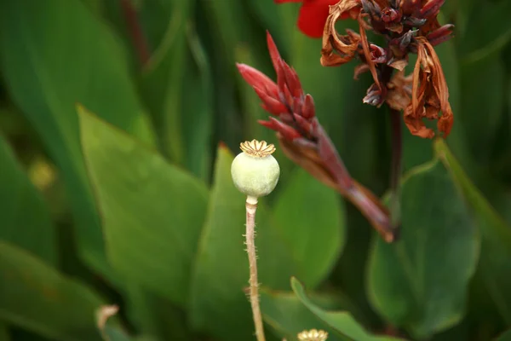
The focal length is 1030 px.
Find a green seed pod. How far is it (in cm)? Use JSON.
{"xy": [255, 169], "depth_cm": 63.4}
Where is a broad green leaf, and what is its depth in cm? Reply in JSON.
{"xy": [143, 209], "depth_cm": 91.9}
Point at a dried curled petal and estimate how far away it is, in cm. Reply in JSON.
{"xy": [428, 94], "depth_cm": 68.1}
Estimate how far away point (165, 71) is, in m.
1.054
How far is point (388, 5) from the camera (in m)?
0.671
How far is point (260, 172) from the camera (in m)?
0.634
